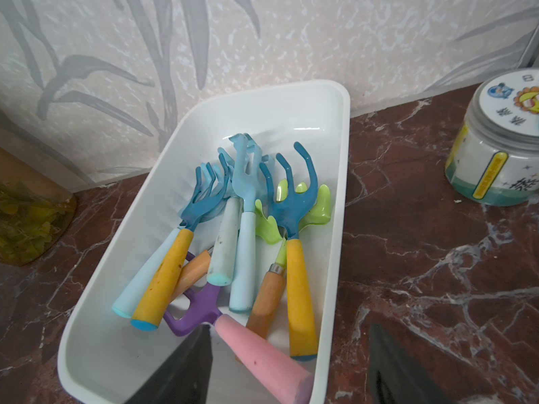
Seen from the camera, does reaching the yellow handle at (300, 287) from its right put the hand between the labelled jar at (528, 140) and the yellow handle at (300, 287)?
Yes.
Looking from the bottom of the picture upward, is the yellow handle at (300, 287) seen later than the labelled jar at (528, 140)?
No.
Which direction, left or right in the image, do you nudge the yellow handle at (300, 287) to move it nearer the labelled jar at (528, 140)?
Right.
In standard image coordinates, where y grows downward, which of the yellow handle at (300, 287) or the labelled jar at (528, 140) has the smaller y value?
The labelled jar.
